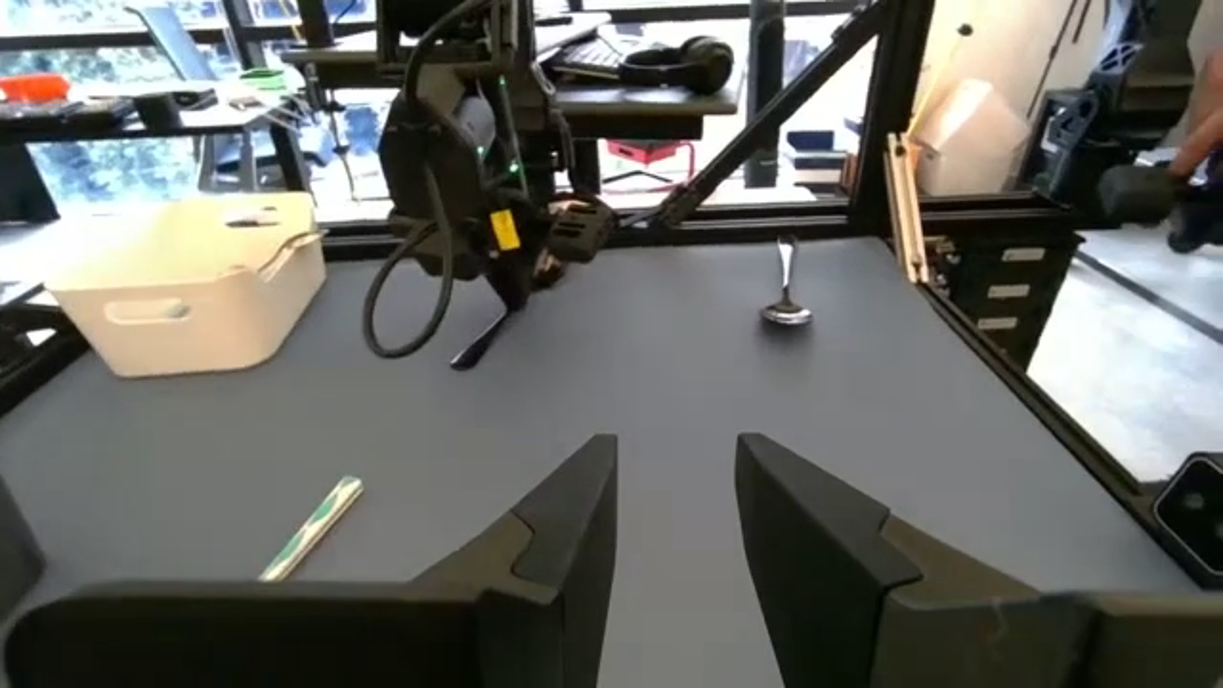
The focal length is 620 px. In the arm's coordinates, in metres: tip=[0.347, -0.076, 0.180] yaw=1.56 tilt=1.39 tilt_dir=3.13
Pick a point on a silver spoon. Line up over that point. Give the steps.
Silver spoon: pixel (788, 314)
Going straight down, the gripper lands: below the picture
Gap right in the picture: about 0.128 m
Gap up in the picture: about 0.371 m
Picture right, in the arm's axes = (cos(yaw), sin(yaw)) = (cos(1.56), sin(1.56)) = (0.011, 1.000)
Picture up, in the arm's axes = (-sin(yaw), cos(yaw)) = (-1.000, 0.011)
Move = gap right * picture right + gap up * picture up = 0.128 * (0.011, 1.000) + 0.371 * (-1.000, 0.011) = (-0.370, 0.132) m
Goal = tip + move = (0.347, -0.076) + (-0.370, 0.132) = (-0.023, 0.056) m
Distance to move = sqrt((-0.370)^2 + 0.132^2) = 0.393 m
Lined up before moving (within 0.02 m)? 0.393 >= 0.02, so no
